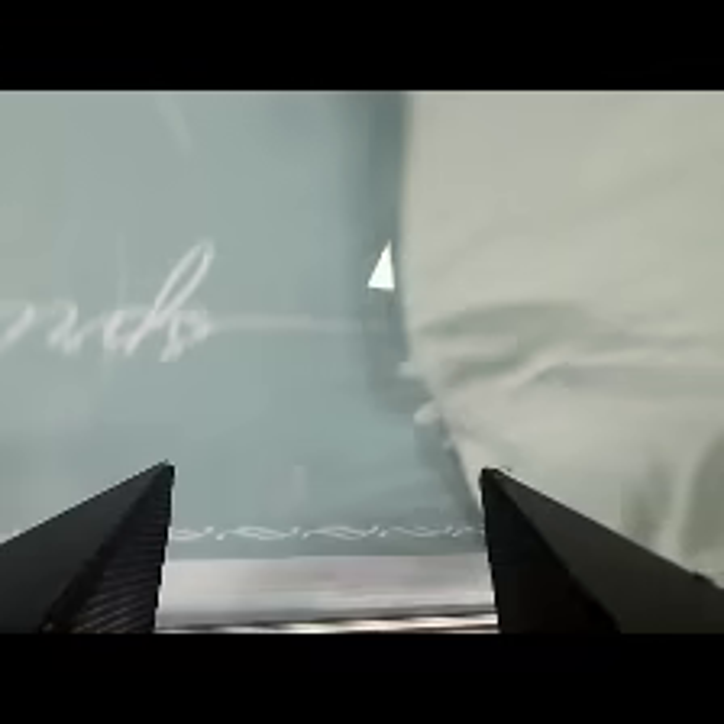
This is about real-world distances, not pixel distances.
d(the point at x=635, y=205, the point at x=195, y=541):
8.5 in
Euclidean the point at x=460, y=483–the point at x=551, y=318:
3.8 in
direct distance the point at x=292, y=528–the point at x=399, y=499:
1.9 in
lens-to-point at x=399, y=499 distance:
13.1 in
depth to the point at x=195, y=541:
13.0 in
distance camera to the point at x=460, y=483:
13.1 in
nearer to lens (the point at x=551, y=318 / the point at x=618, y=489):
The point at x=551, y=318
